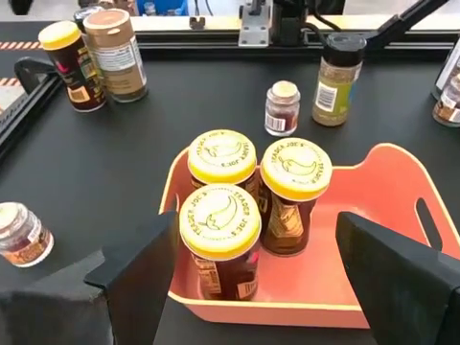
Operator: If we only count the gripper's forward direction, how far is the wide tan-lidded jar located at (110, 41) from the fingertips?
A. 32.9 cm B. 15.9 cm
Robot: A.
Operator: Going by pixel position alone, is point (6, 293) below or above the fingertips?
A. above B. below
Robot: B.
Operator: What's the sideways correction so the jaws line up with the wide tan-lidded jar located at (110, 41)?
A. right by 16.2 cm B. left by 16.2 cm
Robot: B.
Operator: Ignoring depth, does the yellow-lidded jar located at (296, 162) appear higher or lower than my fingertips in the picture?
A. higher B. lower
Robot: A.
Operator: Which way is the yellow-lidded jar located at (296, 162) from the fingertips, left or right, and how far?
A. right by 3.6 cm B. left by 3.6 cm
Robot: A.
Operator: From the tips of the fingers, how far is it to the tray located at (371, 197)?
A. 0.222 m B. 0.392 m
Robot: A.
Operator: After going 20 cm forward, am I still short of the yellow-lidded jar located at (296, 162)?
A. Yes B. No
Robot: B.
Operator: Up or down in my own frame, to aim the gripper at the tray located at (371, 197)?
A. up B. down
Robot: B.
